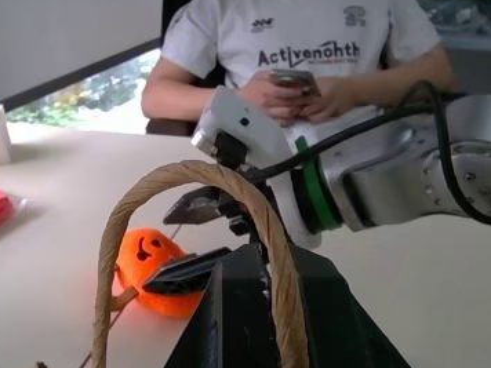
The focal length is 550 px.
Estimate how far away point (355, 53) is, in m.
1.062
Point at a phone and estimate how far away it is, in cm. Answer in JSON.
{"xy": [301, 82], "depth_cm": 92.0}
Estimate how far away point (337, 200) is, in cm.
33.1
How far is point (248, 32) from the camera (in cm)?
107.0
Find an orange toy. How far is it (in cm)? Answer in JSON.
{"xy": [145, 248], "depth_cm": 41.4}
